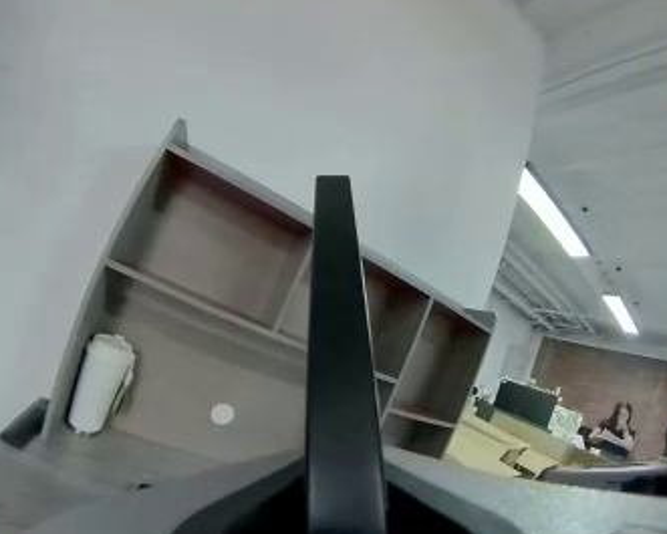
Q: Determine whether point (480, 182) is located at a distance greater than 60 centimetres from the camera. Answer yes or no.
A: yes
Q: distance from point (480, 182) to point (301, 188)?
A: 62 centimetres
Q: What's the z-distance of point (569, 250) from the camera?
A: 220 centimetres
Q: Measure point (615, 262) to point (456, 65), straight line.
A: 325 centimetres
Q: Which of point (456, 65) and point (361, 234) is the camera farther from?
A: point (456, 65)
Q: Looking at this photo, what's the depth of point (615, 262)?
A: 266 centimetres
